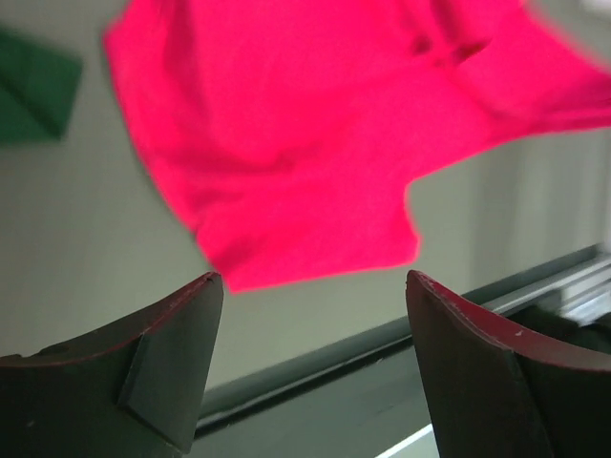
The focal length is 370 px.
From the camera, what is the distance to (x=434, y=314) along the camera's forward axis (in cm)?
11.0

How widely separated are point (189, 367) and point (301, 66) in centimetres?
25.2

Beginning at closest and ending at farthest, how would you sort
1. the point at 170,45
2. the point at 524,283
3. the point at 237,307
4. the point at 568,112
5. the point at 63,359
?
the point at 63,359 → the point at 170,45 → the point at 237,307 → the point at 568,112 → the point at 524,283

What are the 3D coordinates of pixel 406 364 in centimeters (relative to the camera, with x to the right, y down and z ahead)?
(11.2, 15.8, 43.6)

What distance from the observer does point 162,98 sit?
249 mm

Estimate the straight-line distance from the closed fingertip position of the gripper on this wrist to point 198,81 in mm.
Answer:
178

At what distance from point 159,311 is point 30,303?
194 millimetres

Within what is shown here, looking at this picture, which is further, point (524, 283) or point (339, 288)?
point (524, 283)

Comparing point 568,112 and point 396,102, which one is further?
point 568,112

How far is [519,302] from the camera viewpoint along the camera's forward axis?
537 millimetres

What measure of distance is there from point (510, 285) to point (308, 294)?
34.0 centimetres

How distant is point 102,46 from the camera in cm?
23.2

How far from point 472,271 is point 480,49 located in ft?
0.849

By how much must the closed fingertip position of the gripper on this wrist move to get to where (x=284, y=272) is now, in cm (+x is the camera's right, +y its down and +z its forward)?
(-2.3, 1.8, 17.5)

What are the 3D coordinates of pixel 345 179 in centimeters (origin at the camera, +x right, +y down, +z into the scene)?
(3.1, -4.5, 33.8)

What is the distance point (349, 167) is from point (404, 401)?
0.294 metres

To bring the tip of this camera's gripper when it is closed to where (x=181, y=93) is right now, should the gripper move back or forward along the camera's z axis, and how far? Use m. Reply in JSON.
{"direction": "forward", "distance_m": 0.103}

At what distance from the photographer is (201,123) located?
26.2 centimetres

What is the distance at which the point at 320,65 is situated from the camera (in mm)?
302

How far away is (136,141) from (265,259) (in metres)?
0.132

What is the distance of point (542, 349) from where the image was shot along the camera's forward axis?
70mm

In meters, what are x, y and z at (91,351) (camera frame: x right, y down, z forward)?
(-0.041, 0.023, 0.070)

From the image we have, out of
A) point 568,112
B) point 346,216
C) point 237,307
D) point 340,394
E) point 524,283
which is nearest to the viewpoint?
point 237,307

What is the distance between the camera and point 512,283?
0.530 m

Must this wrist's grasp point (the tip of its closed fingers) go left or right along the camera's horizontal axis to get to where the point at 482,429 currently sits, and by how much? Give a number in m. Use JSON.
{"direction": "right", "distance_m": 0.036}

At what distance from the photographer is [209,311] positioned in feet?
0.426

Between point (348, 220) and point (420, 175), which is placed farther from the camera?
point (420, 175)
